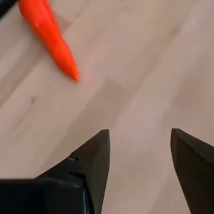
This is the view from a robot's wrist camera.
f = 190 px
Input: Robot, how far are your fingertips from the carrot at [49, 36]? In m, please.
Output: 0.224 metres.
